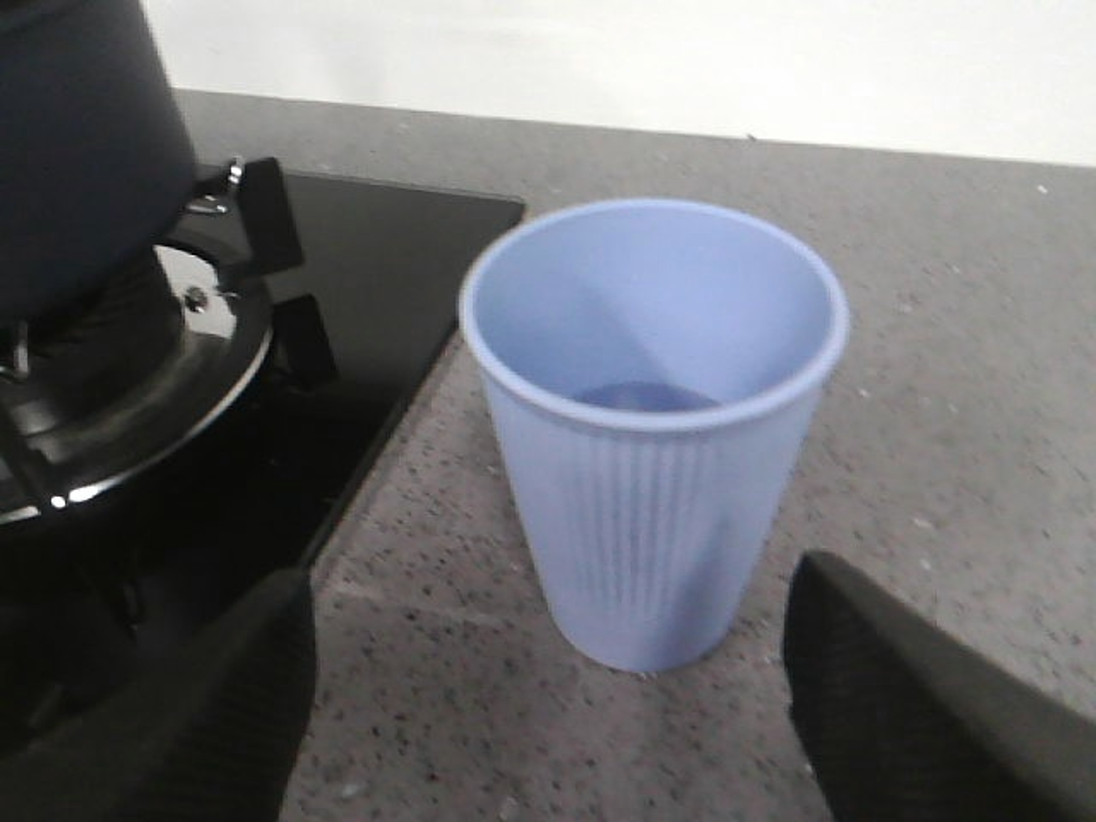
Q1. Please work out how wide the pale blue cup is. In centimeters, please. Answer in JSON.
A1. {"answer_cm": 7.5}

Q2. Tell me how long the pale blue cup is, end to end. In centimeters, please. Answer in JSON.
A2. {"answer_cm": 10.7}

